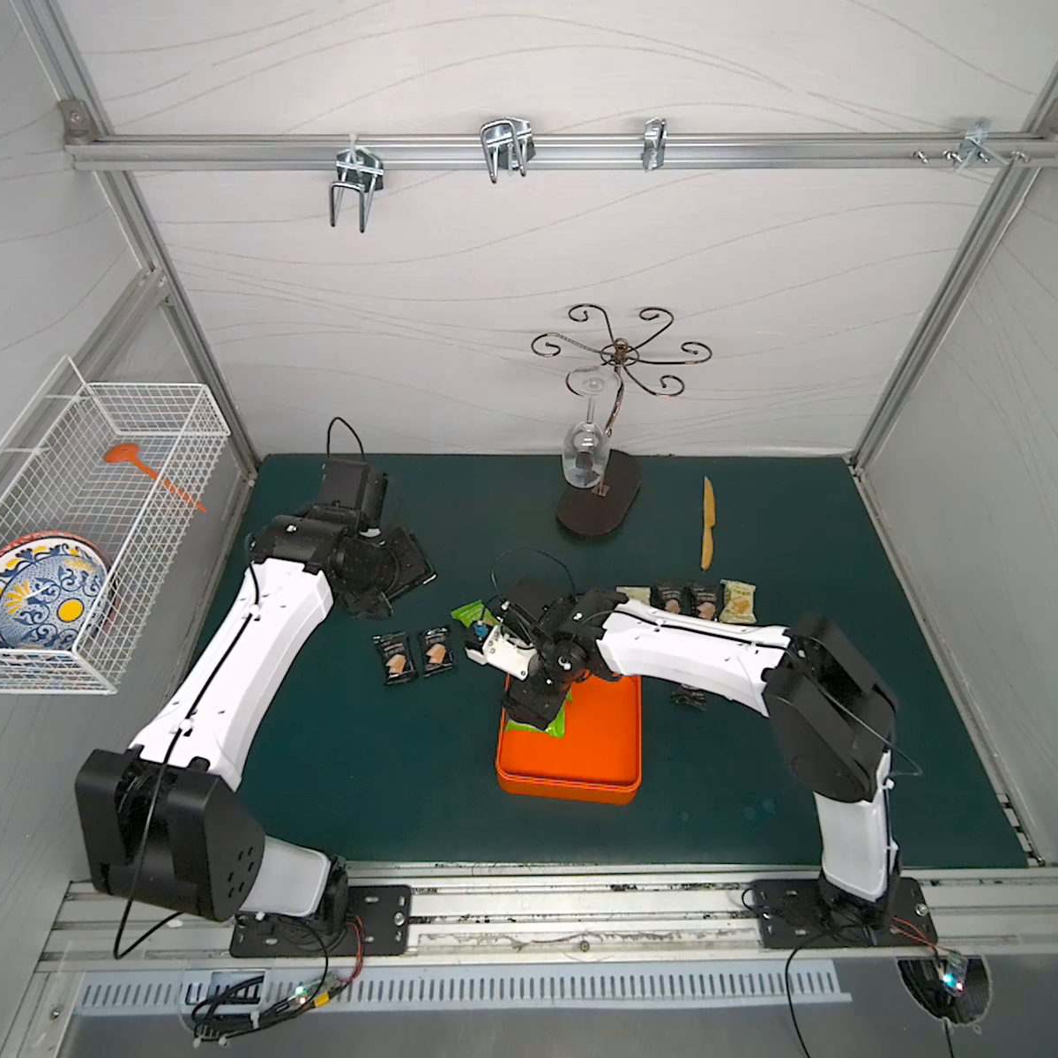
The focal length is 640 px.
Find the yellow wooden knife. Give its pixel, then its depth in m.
(709, 507), 1.165 m
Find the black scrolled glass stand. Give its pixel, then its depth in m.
(596, 512), 1.155 m
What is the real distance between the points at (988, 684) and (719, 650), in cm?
66.0
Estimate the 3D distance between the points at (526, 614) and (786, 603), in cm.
52.3
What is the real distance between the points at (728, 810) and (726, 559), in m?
0.411
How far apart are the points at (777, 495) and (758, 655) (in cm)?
72.7
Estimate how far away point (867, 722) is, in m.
0.521
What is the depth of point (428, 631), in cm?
98.4
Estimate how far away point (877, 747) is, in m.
0.515
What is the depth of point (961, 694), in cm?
99.1
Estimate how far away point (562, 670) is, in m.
0.654
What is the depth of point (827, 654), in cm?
51.6
